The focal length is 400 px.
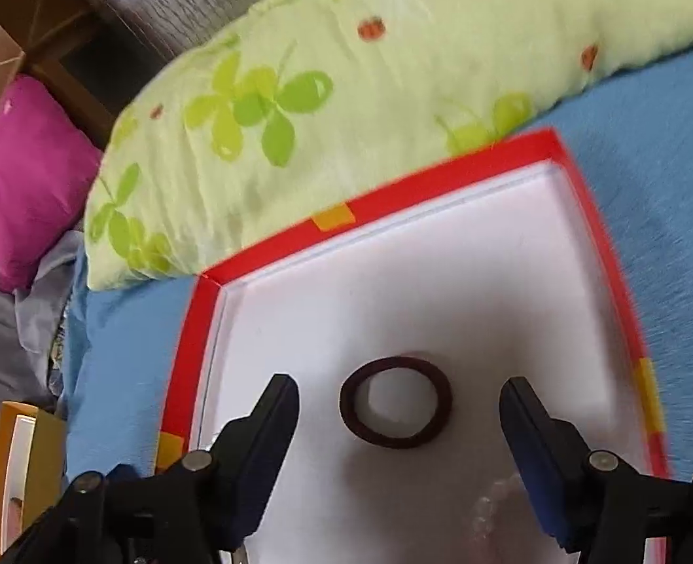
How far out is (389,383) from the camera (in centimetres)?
18.2

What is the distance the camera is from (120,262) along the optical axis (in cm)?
36.5

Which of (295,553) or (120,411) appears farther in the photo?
(120,411)

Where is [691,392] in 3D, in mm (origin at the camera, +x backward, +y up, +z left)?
(-103, -42, -125)

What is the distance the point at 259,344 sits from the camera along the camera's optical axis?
254 millimetres

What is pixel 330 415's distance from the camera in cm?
19.4

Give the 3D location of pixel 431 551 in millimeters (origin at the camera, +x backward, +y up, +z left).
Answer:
(-131, -107, -30)

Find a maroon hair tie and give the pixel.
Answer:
(394, 411)

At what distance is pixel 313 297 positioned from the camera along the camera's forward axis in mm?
244

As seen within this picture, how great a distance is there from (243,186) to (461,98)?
0.176 metres

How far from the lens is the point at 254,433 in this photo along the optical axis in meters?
0.093

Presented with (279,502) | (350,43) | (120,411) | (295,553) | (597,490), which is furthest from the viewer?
(120,411)

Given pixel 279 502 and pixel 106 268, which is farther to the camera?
pixel 106 268

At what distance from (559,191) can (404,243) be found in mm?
89

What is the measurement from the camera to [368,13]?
23.1 centimetres

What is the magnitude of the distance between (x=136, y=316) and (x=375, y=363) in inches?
14.76

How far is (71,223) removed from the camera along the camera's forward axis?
652mm
